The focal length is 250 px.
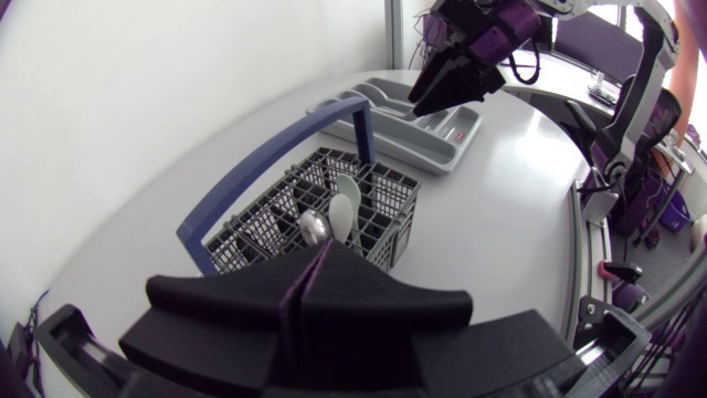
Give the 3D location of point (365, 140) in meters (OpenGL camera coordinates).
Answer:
(0.024, 0.044, -0.276)

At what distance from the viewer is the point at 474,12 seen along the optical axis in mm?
194

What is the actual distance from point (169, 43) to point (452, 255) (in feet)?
2.471

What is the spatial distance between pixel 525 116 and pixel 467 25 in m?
0.598

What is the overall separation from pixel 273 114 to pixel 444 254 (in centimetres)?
60.6

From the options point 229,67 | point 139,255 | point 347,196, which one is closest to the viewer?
point 347,196

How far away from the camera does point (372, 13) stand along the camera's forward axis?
1.079 metres

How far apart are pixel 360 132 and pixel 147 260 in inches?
17.38

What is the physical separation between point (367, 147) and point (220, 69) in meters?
0.570

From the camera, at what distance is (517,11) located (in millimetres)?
176

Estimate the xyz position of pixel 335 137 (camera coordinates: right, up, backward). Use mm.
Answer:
(-19, 99, -577)

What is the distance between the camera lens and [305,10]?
75.8cm

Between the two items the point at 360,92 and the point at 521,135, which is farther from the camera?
the point at 360,92

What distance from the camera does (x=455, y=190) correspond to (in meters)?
0.416

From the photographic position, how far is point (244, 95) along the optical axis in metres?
0.712

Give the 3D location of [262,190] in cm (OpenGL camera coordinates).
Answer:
(-15.4, -2.0, -46.1)

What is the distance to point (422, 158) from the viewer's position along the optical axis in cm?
43.1

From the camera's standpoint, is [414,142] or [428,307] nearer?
[428,307]

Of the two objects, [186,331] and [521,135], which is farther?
[521,135]

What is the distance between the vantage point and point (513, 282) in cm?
27.1

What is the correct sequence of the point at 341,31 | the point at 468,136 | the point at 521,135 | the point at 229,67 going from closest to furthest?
the point at 468,136 → the point at 521,135 → the point at 229,67 → the point at 341,31

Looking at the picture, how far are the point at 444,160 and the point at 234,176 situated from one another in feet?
1.402

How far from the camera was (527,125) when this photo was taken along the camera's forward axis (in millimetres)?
573
